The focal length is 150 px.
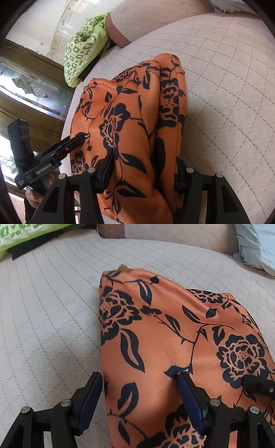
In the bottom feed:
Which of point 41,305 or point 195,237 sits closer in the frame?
point 41,305

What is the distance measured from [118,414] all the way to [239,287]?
0.391 meters

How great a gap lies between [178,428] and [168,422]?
0.038 ft

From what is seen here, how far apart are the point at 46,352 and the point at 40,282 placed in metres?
0.193

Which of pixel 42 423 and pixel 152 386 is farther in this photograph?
pixel 152 386

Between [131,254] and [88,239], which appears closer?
[131,254]

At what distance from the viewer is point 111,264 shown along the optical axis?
0.998 ft

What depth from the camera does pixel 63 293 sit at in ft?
0.820

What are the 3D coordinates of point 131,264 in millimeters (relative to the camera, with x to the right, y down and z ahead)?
(-13, -163, 305)

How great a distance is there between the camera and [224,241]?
15.39 inches

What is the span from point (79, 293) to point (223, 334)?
249 millimetres

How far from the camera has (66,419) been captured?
0.061m

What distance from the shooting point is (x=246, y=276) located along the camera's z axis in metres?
0.337

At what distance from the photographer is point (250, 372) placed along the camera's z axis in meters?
0.129

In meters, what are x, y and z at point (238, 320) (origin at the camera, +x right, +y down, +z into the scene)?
(0.136, -0.021, 0.161)

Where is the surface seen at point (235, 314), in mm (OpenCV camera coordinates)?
(138, -31, 169)

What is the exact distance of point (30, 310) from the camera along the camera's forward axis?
0.737ft

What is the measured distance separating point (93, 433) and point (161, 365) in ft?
0.389

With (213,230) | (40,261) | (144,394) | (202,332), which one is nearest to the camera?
(144,394)

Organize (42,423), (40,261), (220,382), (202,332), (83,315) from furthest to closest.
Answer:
(40,261) > (83,315) > (202,332) > (220,382) > (42,423)

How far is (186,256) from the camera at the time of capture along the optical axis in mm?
347

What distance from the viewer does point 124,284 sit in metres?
0.168

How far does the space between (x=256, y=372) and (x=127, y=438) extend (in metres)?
0.157
